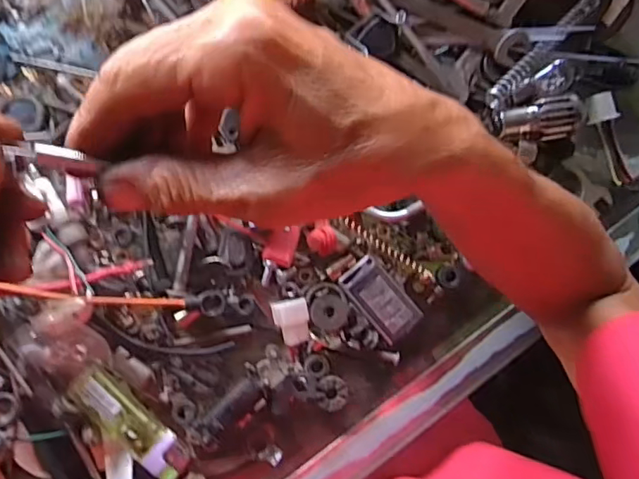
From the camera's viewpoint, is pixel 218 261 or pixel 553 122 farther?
pixel 553 122

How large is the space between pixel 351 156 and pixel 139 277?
21.7 cm

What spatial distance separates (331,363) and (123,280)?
14.7 centimetres

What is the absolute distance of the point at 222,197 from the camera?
167mm

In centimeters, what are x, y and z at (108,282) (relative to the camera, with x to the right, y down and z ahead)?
(-13.2, 2.7, 32.4)

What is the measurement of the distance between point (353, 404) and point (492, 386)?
1.651ft

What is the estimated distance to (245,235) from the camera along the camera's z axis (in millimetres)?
341

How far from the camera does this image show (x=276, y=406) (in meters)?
0.33

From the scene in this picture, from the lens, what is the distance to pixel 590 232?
0.28 meters

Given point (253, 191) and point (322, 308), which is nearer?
point (253, 191)

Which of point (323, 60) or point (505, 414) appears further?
point (505, 414)

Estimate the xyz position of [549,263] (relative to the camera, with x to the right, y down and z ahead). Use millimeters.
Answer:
(125, 13, 294)

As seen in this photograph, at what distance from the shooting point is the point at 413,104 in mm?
171

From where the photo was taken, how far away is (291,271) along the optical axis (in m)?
0.35

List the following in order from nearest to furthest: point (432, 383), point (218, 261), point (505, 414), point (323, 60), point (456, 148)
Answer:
point (323, 60) → point (456, 148) → point (218, 261) → point (432, 383) → point (505, 414)

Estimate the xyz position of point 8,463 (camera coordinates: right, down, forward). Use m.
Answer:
(-0.169, 0.121, 0.277)

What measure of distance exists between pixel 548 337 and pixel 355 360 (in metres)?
0.12

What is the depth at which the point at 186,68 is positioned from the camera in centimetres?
14.9

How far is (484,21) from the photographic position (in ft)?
1.22

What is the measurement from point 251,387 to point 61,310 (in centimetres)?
12.1

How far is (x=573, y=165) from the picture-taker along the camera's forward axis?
0.40 metres

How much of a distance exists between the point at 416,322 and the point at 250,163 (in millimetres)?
225

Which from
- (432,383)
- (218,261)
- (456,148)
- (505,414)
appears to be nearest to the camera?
(456,148)
